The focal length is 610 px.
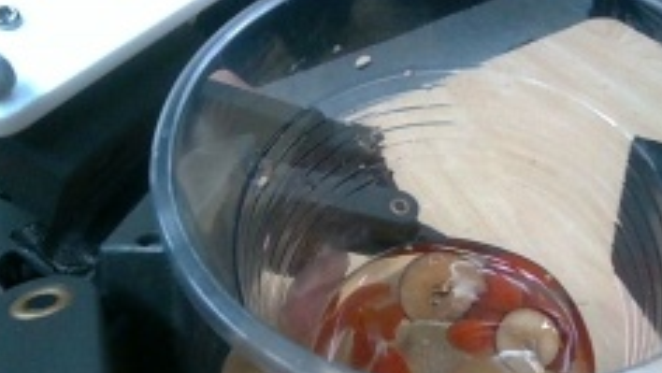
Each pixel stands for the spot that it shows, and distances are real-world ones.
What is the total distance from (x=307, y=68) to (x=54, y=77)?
45mm

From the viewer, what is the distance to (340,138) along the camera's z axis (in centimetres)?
13.5

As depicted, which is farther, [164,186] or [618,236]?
[618,236]

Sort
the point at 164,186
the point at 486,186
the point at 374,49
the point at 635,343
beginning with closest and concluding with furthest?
the point at 164,186
the point at 635,343
the point at 374,49
the point at 486,186

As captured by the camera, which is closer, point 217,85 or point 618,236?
point 217,85

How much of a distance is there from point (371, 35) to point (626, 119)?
0.051 meters

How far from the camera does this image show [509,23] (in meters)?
0.117

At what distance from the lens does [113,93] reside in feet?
0.453

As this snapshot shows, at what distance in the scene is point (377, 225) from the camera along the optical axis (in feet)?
0.492

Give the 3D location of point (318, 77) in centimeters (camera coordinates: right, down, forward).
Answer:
(-0.2, -2.2, 12.0)

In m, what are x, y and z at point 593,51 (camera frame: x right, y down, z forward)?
(0.048, -0.025, 0.107)

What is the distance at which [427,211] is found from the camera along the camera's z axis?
0.502 ft

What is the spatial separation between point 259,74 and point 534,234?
83mm

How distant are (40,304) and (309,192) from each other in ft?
0.218

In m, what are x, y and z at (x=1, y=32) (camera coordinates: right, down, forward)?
(-0.058, -0.028, 0.111)

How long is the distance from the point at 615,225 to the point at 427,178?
0.153 ft

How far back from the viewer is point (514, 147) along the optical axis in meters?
0.140

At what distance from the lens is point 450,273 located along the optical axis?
0.472 ft

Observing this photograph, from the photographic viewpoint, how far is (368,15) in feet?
0.381

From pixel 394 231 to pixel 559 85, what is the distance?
0.178 ft

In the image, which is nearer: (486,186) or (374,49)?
(374,49)

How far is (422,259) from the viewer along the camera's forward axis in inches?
5.89

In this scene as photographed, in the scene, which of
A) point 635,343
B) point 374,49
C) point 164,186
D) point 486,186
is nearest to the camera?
point 164,186
